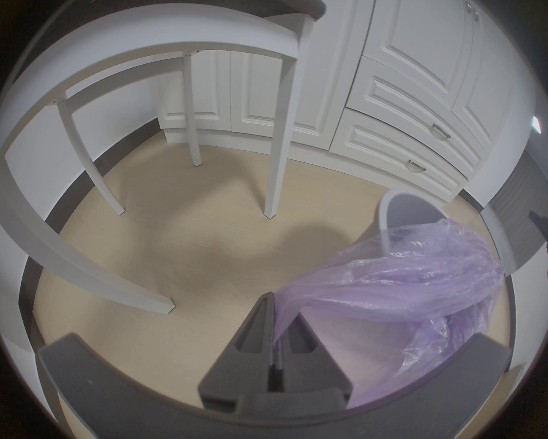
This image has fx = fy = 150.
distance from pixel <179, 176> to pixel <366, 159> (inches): 28.8
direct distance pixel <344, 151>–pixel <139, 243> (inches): 29.5
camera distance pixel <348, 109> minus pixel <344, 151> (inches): -4.9
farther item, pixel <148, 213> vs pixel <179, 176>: pixel <179, 176>
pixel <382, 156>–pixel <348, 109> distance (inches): 9.4
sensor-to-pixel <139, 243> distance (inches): 12.1
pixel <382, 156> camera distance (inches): 19.2
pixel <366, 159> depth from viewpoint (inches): 20.4
